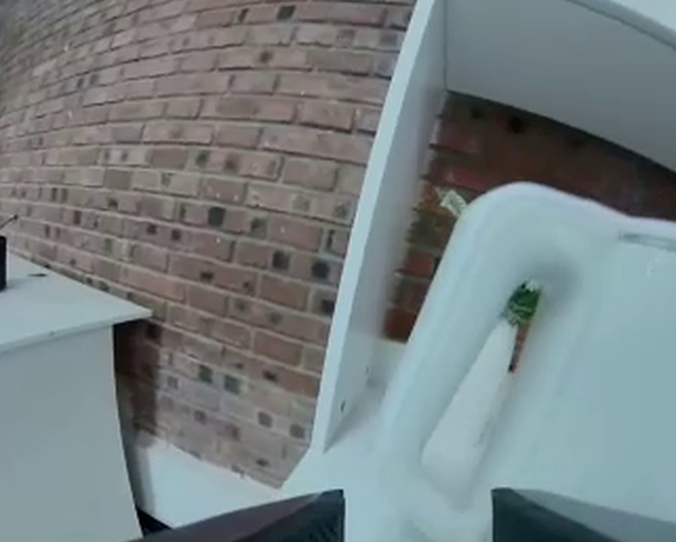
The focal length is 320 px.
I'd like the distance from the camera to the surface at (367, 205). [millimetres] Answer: About 287 millimetres.
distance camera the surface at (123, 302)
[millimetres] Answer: About 794 millimetres.
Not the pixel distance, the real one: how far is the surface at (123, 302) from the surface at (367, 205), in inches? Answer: About 30.9 inches.
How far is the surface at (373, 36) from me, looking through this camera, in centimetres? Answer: About 60.1 centimetres.
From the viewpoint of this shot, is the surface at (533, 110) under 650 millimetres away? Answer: Yes.
